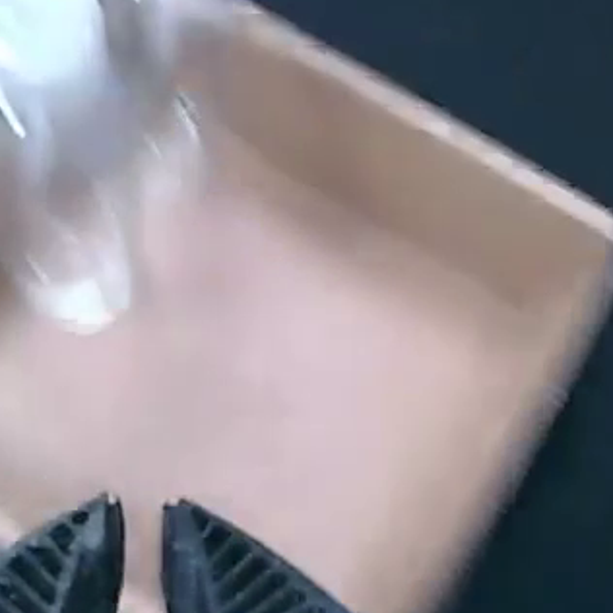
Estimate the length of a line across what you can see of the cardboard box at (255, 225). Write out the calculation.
Actual size ≈ 12.9 cm
Edge pixels: (101, 490), (350, 65)
Size in pixels = √((350 - 101)² + (490 - 65)²) = 493 px
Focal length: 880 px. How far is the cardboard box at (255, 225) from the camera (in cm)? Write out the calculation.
Depth = focal length · actual size / size in pixels = 880 · 12.9 / 493 = 23.0 cm
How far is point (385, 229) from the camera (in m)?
0.26
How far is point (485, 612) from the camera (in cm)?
24.5
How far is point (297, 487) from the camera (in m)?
0.24
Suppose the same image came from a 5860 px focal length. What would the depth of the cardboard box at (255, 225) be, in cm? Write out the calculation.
Depth = focal length · actual size / size in pixels = 5860 · 12.9 / 493 = 153.3 cm
